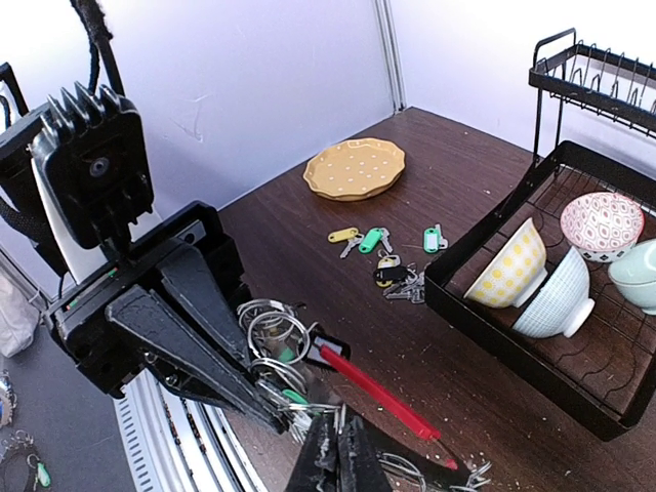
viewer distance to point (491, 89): 61.6 centimetres
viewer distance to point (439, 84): 73.0 centimetres
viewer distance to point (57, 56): 41.6 centimetres
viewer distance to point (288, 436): 34.5 centimetres
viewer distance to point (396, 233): 53.0 centimetres
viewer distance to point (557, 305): 28.1 centimetres
